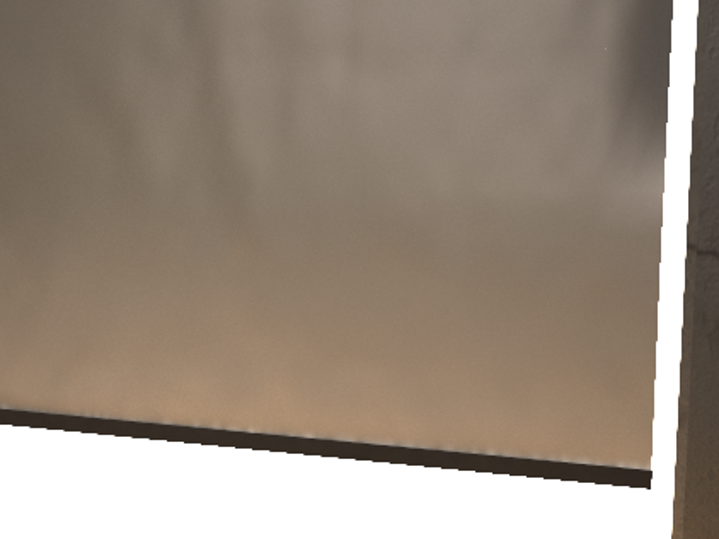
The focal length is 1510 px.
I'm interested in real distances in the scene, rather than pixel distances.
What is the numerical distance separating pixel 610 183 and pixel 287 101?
581 millimetres

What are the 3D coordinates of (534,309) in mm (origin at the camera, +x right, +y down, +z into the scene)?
(279, 64, 2422)

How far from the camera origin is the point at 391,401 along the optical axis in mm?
2508

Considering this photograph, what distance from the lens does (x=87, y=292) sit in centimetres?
272

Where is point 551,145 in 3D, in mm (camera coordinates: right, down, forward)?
(306, -198, 2422)

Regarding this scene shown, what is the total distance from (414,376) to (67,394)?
0.67 meters

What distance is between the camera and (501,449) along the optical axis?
2.44 metres

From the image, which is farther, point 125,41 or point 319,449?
point 125,41

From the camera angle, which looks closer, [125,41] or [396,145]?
[396,145]

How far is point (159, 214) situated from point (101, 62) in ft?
1.01

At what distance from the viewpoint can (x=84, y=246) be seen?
2716 mm

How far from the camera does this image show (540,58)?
2.44 metres

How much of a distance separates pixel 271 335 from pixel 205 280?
0.16 meters

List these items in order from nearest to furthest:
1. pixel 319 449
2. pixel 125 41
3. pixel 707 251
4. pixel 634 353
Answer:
pixel 707 251 < pixel 634 353 < pixel 319 449 < pixel 125 41

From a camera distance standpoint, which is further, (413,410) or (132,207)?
(132,207)

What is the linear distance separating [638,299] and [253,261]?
66 cm

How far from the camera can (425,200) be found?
2.49 m

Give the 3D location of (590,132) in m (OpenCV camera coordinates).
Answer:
(0.37, -0.22, 2.40)

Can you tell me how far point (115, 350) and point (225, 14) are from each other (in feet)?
2.06

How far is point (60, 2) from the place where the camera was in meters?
2.76

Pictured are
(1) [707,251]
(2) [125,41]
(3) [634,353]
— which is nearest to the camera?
(1) [707,251]

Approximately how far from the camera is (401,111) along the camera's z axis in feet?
8.26

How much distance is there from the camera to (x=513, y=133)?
245 centimetres
